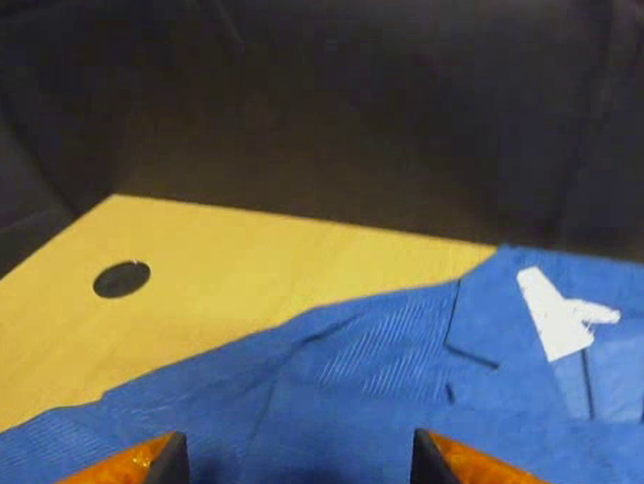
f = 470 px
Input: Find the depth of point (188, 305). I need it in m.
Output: 0.359
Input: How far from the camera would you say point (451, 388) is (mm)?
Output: 264
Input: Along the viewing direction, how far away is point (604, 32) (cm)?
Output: 25.7
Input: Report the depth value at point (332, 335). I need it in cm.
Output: 30.4
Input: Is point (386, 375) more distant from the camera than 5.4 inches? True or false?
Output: True.
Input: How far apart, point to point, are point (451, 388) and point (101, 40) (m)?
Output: 0.448
